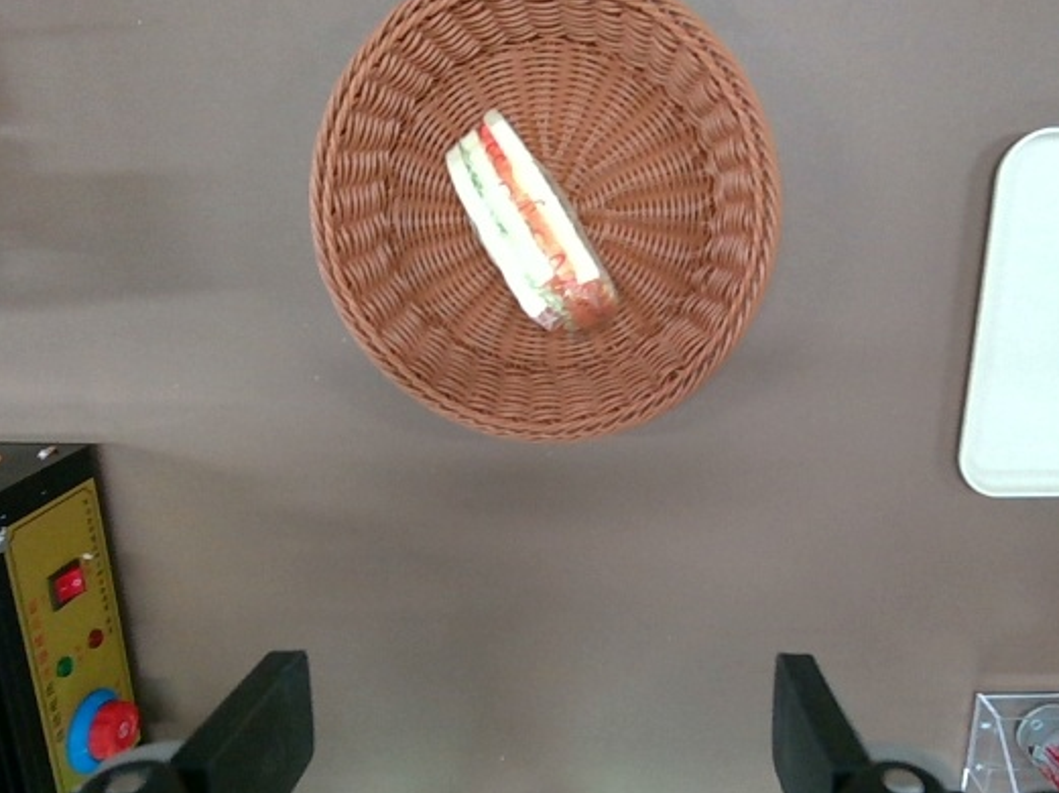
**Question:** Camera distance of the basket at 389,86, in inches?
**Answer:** 19.2 in

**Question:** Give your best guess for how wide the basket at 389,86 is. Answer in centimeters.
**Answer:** 29.0 cm

